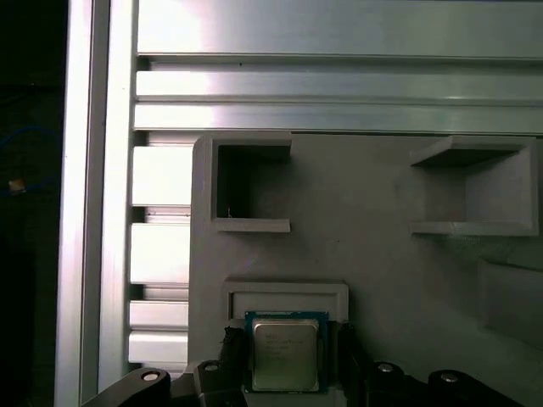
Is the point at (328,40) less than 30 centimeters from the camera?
yes
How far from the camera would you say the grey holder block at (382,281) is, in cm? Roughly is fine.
I'd say 16 centimeters.
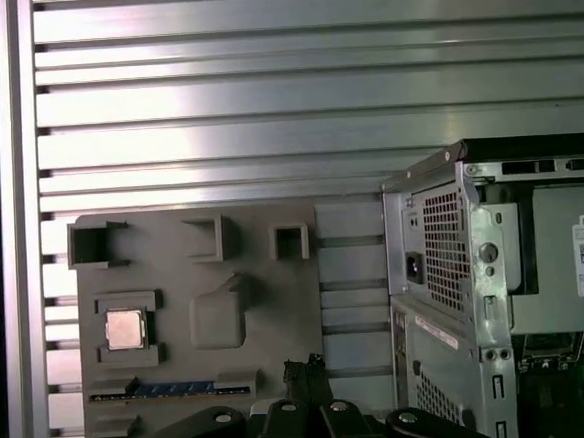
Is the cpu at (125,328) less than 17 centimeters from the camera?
no
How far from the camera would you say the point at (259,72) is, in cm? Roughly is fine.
I'd say 37 centimeters.
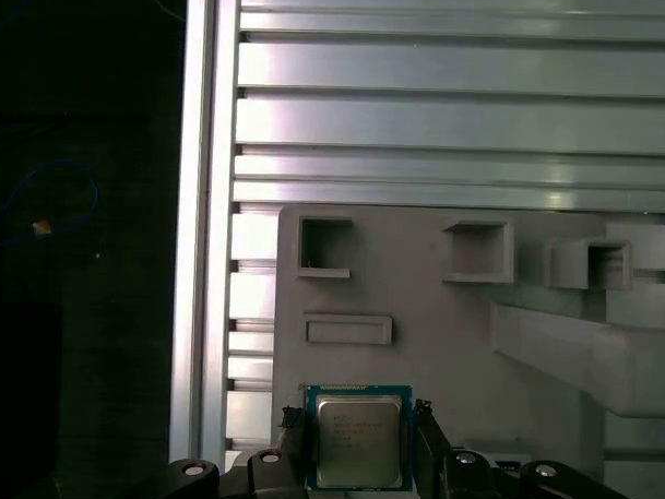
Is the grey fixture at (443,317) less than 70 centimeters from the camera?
yes
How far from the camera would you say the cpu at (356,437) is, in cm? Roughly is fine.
I'd say 14 centimeters.
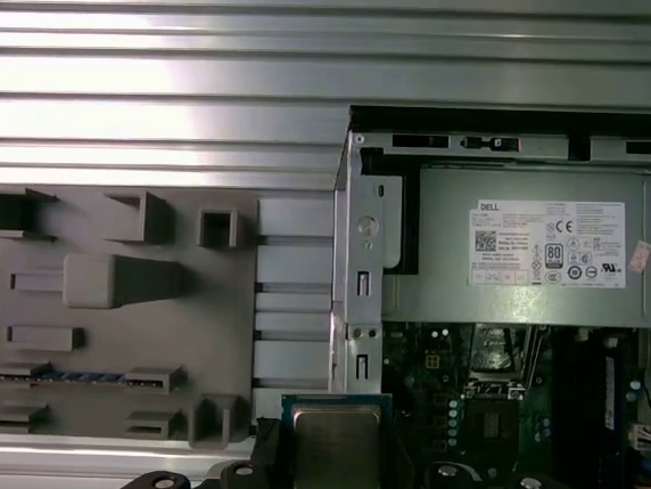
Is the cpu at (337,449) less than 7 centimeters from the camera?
no
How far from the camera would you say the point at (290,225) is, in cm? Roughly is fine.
I'd say 38 centimeters.
